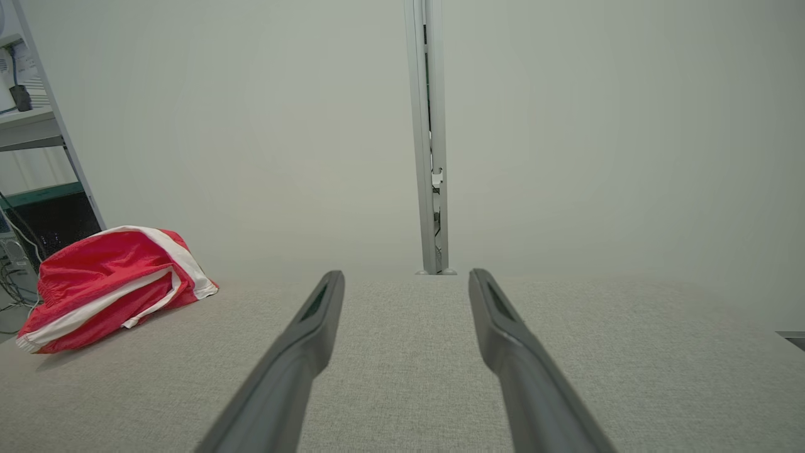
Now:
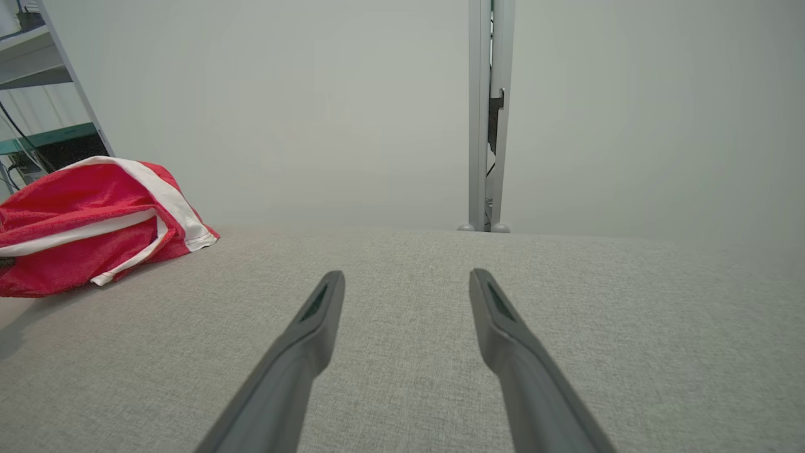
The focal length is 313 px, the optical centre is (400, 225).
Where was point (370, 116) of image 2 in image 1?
[340, 185]
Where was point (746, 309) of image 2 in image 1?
[588, 314]
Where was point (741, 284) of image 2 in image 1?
[591, 299]
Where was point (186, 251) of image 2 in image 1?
[195, 299]
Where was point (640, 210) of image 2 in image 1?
[554, 253]
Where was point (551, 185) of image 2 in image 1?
[486, 236]
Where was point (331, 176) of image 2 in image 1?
[307, 233]
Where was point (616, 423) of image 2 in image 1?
[492, 376]
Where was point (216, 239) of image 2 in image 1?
[217, 289]
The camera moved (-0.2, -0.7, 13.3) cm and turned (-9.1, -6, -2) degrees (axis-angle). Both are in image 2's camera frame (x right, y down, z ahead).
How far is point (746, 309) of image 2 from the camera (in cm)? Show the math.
Match in image 1: (588, 314)
Lens distortion: too large to triangulate
Estimated depth ≈ 22.2 cm
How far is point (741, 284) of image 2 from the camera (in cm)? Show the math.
Match in image 1: (591, 299)
Lens distortion: too large to triangulate
Estimated depth ≈ 24.9 cm
